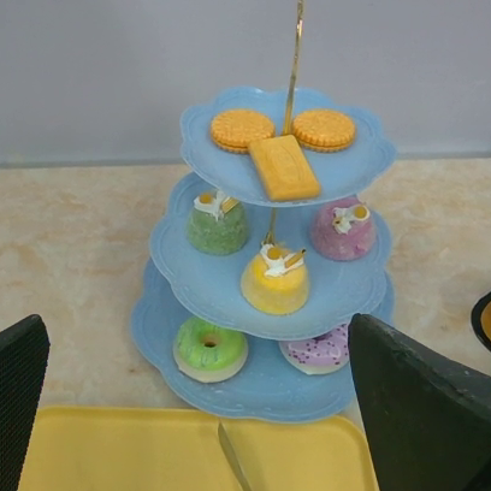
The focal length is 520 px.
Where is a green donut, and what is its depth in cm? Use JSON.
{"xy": [212, 347], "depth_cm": 47.5}
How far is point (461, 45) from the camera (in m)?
0.60
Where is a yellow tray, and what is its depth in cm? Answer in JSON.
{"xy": [137, 457], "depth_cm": 44.2}
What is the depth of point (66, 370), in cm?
50.4
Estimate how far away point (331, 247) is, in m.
0.44
